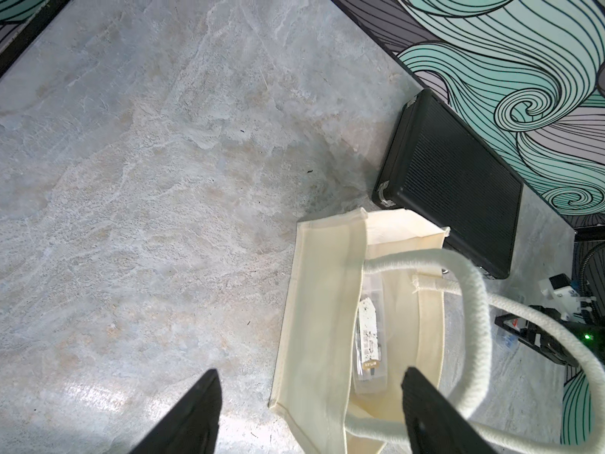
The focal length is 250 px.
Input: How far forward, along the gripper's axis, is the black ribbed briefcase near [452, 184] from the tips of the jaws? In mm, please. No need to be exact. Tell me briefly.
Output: The black ribbed briefcase near [452, 184]: 370 mm.
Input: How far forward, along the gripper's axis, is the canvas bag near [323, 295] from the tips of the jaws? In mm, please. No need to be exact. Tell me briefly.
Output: The canvas bag near [323, 295]: 158 mm.
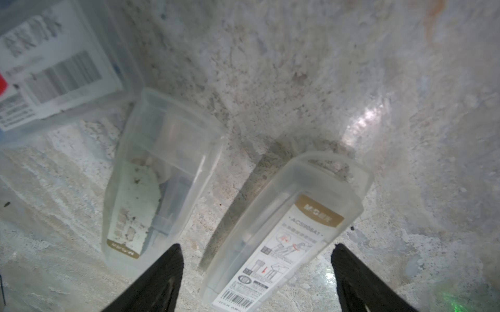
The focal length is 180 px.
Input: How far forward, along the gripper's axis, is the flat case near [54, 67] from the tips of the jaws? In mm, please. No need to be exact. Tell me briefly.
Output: The flat case near [54, 67]: 14 mm.
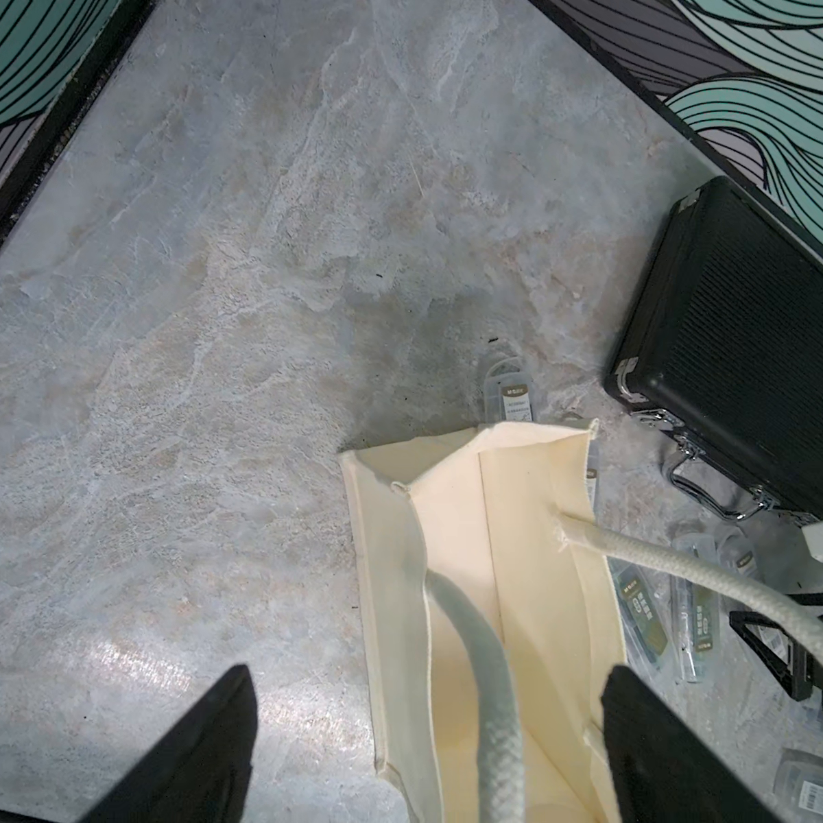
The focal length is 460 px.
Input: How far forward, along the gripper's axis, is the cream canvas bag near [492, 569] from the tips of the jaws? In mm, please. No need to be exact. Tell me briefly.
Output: The cream canvas bag near [492, 569]: 227 mm.
